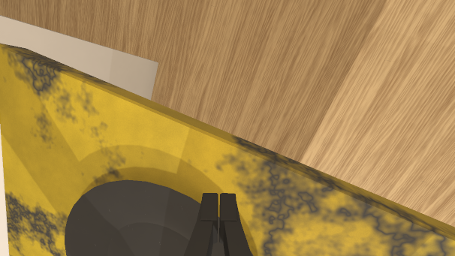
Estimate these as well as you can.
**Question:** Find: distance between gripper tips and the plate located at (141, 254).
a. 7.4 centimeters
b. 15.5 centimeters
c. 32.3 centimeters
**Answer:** b. 15.5 centimeters

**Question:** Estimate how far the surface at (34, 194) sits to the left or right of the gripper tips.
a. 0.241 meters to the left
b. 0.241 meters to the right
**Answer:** a. 0.241 meters to the left

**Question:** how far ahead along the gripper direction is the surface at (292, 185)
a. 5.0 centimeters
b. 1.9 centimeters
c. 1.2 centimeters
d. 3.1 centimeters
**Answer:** d. 3.1 centimeters

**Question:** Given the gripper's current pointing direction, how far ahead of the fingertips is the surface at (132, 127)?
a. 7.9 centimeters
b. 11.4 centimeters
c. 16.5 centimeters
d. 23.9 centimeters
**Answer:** a. 7.9 centimeters

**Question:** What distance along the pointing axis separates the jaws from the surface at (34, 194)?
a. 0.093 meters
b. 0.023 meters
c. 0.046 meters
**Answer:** a. 0.093 meters

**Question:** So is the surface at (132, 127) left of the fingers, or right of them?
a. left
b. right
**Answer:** a. left

